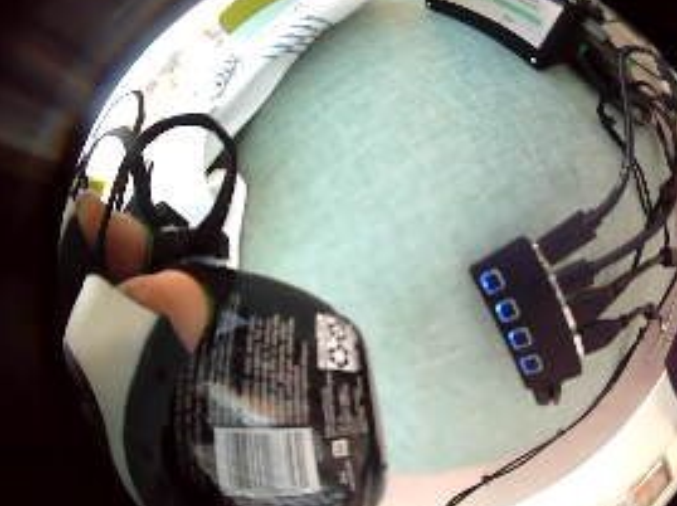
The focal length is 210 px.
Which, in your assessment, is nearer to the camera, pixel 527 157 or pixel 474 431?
pixel 527 157

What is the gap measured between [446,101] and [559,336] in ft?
0.52

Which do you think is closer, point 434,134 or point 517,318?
point 517,318

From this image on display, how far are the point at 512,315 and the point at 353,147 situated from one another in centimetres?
14.5

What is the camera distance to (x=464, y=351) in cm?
11.3

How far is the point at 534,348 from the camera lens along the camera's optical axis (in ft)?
0.22

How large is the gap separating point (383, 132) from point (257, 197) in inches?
4.56

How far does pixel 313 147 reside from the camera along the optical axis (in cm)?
14.5

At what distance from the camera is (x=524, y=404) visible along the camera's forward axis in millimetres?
91

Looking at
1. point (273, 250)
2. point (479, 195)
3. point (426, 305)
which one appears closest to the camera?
point (479, 195)

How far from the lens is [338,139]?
136mm

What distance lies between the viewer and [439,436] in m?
0.13

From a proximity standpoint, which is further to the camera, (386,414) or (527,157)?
(386,414)

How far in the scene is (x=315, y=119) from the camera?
142 mm

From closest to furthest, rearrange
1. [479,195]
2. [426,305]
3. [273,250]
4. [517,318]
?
[517,318]
[479,195]
[426,305]
[273,250]

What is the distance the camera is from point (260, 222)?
0.17 m

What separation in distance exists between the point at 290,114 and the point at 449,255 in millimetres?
170

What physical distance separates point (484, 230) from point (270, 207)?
15.9cm

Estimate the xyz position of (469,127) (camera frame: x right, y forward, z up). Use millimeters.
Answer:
(77, 96, 83)

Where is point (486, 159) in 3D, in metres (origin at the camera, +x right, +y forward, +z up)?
(0.086, 0.094, 0.060)

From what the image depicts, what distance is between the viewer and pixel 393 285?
13.0cm

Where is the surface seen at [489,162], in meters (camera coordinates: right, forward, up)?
(0.088, 0.094, 0.058)

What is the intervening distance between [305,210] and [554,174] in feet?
0.58
